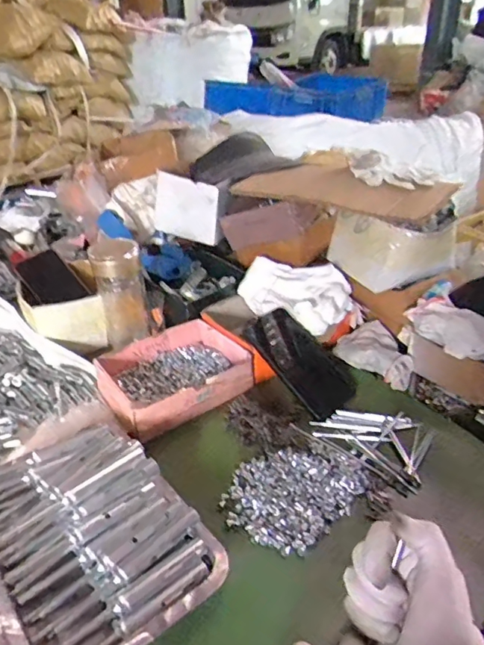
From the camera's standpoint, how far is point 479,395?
61.7cm

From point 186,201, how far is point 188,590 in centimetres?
56.3

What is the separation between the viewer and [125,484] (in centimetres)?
47.7

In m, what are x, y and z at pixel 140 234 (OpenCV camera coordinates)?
(-0.182, -0.158, 0.859)

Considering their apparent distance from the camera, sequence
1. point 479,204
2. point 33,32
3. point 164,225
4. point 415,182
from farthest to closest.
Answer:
point 33,32 → point 479,204 → point 164,225 → point 415,182

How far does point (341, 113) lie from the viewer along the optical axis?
1.745 m

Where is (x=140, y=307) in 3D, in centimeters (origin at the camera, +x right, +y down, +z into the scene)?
(-14.7, -2.2, 69.8)

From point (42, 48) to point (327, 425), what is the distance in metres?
2.647

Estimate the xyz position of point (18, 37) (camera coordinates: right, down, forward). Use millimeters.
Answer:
(-1084, -1380, 2337)

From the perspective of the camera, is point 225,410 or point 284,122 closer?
point 225,410

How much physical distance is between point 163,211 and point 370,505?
55.7 cm

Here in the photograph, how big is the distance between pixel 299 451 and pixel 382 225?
305 millimetres

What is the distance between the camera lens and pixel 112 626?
0.397 meters

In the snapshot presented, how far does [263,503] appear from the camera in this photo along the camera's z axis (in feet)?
1.649

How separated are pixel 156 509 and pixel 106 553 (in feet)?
0.191

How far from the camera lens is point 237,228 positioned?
75.4cm

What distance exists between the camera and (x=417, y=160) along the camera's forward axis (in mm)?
1547

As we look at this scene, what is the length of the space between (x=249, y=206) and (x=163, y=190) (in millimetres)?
152

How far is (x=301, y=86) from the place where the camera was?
1724mm

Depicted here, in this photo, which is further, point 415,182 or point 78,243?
point 78,243

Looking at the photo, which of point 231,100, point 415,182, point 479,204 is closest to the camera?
point 415,182

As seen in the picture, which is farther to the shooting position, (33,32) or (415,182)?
(33,32)

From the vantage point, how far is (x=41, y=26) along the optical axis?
2.370 m
